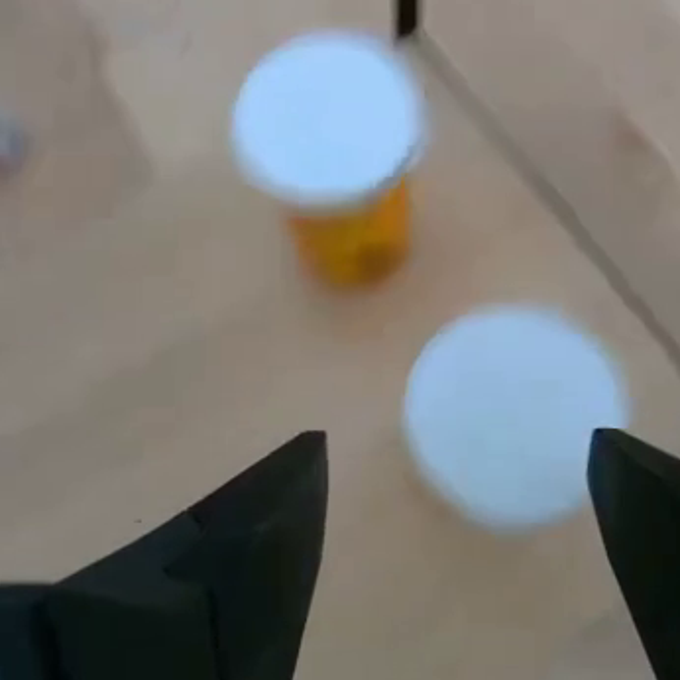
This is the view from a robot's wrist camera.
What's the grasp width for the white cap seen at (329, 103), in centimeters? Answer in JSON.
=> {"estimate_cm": 4.5}
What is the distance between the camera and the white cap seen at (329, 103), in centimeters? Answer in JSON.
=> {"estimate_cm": 15.1}
